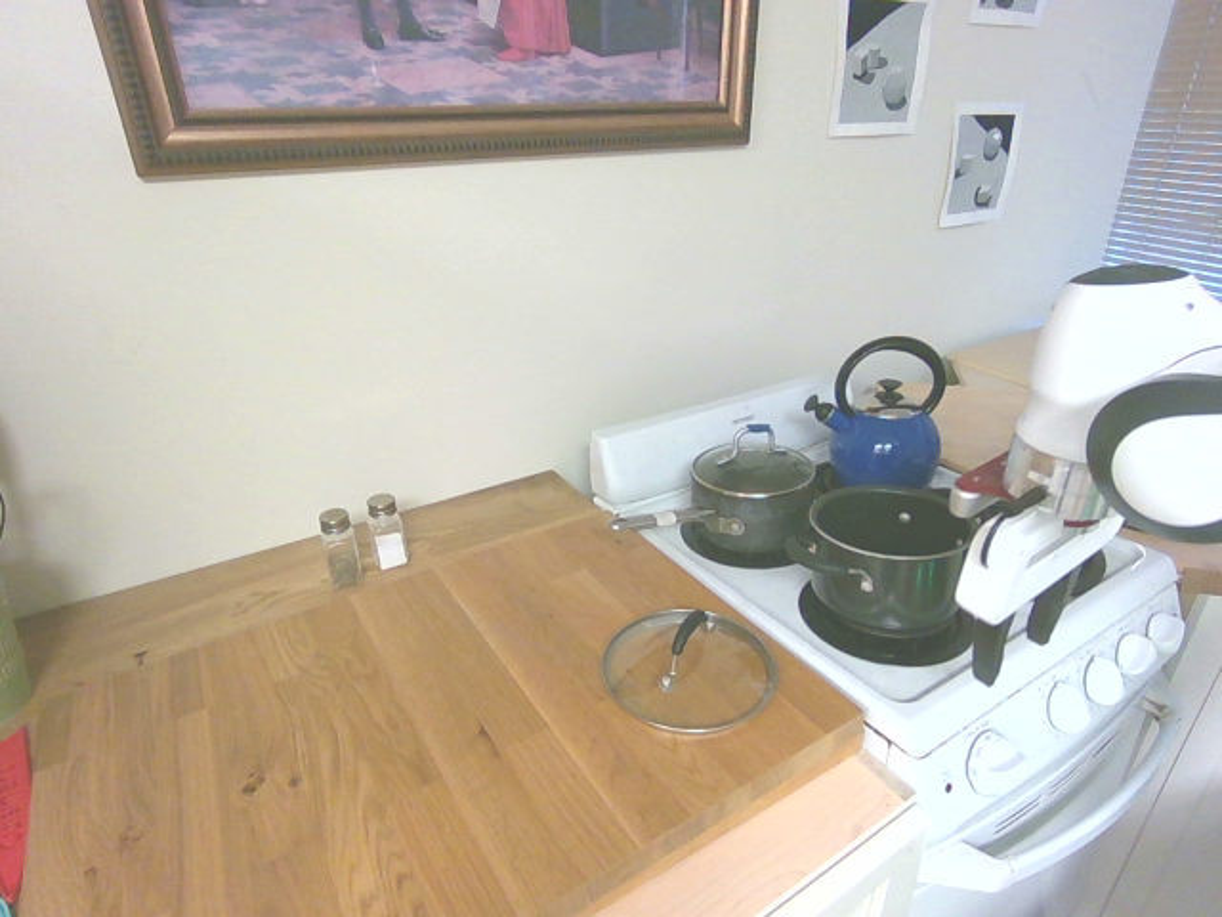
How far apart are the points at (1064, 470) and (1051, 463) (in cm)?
1.0
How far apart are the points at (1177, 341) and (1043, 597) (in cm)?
27.6
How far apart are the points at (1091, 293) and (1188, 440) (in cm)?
14.0
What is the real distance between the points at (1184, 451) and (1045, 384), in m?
0.140
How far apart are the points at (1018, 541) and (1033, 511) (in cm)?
3.9
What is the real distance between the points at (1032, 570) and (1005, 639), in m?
0.076
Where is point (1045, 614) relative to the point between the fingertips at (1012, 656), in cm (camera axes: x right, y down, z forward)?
3.3, -3.6, 0.6
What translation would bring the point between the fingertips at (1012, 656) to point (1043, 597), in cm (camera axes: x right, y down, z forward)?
2.9, -5.3, 0.3
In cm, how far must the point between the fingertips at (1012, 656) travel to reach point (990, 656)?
6.1
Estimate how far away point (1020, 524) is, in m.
0.568
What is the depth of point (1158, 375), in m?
0.513
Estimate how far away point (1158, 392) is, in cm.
43.9
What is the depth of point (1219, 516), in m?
0.422
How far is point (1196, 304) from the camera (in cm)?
49.2
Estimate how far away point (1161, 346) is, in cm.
50.4
